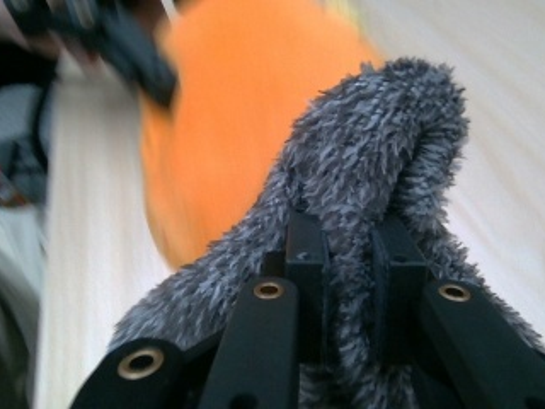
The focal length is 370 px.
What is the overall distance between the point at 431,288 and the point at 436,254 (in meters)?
0.025

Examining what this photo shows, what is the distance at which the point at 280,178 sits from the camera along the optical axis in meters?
0.091

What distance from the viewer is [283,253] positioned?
84 millimetres

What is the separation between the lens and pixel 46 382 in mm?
170

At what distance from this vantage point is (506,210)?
0.633 feet

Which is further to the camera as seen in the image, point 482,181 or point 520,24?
point 520,24

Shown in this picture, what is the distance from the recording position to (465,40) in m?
0.297

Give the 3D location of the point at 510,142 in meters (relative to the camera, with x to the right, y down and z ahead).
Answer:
(0.151, -0.040, 0.223)

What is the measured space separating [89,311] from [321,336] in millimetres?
154

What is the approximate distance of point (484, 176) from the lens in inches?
8.21

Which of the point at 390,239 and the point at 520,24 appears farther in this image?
the point at 520,24

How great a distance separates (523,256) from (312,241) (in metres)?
0.154

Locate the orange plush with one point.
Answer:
[239, 111]

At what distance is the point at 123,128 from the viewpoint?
0.896ft

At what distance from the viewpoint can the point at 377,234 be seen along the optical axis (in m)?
0.079

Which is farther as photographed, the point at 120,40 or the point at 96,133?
the point at 96,133

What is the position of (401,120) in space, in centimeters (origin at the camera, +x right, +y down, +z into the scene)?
(2.9, -1.9, 8.1)

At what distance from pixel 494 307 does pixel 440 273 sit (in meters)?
0.027
